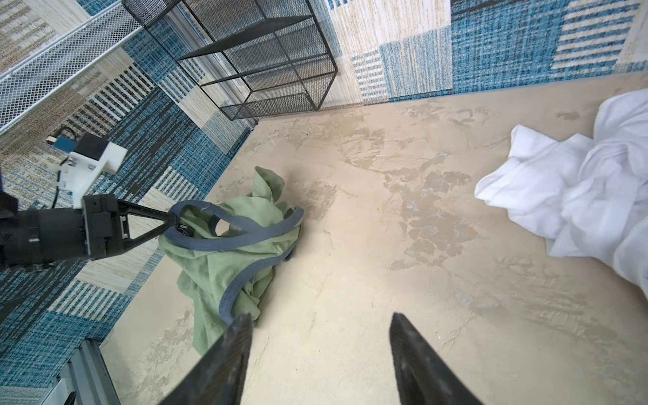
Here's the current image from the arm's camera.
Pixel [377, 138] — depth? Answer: The depth is 46.9 cm.
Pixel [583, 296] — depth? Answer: The depth is 21.9 cm.
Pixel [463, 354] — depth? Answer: The depth is 23.5 cm.
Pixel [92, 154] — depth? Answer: The depth is 28.1 cm.
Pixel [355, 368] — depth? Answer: The depth is 27.1 cm.
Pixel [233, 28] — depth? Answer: The depth is 56.5 cm.
